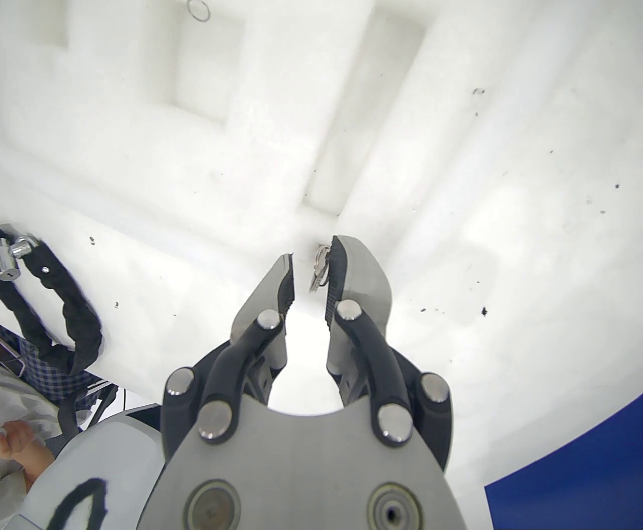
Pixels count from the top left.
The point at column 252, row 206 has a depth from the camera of 14 cm.
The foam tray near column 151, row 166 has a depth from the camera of 14 cm.
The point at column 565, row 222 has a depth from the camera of 13 cm.
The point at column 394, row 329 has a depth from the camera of 20 cm.
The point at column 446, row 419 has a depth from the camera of 6 cm.
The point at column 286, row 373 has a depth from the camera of 26 cm.
